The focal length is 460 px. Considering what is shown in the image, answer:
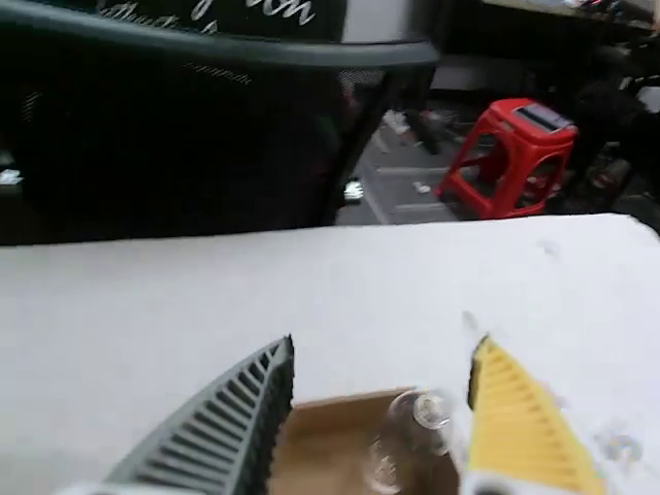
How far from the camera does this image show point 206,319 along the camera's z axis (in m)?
0.398

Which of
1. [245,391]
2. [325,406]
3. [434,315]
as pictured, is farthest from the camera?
[434,315]

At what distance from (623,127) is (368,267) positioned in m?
1.473

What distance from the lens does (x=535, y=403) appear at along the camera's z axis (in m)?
0.093

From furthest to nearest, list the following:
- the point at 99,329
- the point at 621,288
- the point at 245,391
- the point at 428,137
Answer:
1. the point at 428,137
2. the point at 621,288
3. the point at 99,329
4. the point at 245,391

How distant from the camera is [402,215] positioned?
163.2cm

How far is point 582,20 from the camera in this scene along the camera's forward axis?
1722 millimetres

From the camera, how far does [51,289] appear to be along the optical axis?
0.388 metres

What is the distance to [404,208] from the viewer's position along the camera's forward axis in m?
1.658

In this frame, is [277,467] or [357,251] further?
[357,251]

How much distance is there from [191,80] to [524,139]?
126.1cm

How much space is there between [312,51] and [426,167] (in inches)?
59.46

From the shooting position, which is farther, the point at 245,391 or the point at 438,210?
the point at 438,210

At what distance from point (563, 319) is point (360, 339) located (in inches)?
8.90

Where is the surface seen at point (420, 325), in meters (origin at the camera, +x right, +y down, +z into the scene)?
(0.084, 0.073, 0.440)

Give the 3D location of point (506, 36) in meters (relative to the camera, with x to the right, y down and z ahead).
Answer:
(0.735, -0.890, 1.961)

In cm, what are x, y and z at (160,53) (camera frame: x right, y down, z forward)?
(-14.8, -16.8, 40.2)

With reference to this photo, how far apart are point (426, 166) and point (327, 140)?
1.338m

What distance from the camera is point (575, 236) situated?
1.931 feet

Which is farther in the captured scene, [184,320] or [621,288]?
[621,288]

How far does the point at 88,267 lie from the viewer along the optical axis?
41.0 centimetres

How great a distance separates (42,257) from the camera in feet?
1.339

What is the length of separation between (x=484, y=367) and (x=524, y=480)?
3.2 centimetres
